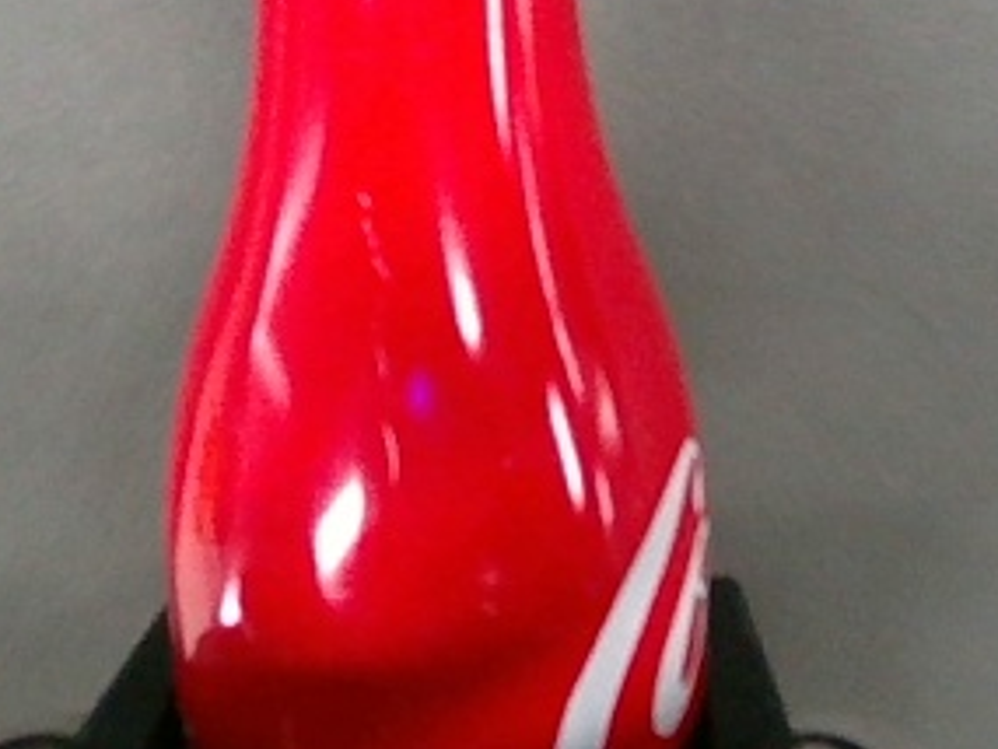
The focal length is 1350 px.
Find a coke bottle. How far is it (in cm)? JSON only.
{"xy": [435, 491], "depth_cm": 11.3}
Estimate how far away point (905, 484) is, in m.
0.201
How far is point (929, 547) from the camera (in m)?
0.203
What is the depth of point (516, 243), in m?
0.115
